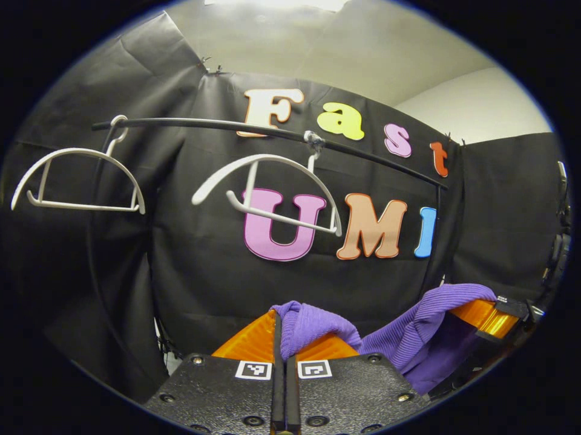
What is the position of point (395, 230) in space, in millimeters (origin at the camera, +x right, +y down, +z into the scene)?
(461, 63, 757)

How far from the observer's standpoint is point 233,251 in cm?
64.3

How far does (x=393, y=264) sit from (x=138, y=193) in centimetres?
95.7

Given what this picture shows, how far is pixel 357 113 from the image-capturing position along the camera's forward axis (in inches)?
30.47

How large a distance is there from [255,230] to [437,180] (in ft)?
3.367

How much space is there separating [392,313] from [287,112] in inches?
45.69

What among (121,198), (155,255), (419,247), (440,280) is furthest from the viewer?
(419,247)

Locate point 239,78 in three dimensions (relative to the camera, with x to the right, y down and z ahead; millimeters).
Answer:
(-245, -799, 702)

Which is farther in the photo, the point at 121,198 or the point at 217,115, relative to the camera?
the point at 217,115

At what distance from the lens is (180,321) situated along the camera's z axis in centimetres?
56.9

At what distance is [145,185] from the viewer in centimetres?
47.9

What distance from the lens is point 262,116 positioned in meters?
0.692

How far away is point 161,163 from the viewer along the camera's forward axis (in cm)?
52.6

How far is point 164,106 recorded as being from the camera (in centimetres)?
46.3

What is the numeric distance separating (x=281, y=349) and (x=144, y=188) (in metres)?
0.633

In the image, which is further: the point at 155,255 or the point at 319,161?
the point at 319,161

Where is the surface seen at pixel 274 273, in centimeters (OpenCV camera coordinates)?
(-5.8, 23.6, 67.8)

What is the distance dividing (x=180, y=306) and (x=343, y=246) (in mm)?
688

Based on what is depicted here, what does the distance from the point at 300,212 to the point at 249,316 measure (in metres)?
0.500

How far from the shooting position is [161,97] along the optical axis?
422 millimetres

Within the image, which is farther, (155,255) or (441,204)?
(441,204)

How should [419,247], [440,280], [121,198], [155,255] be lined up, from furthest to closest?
[419,247]
[440,280]
[155,255]
[121,198]
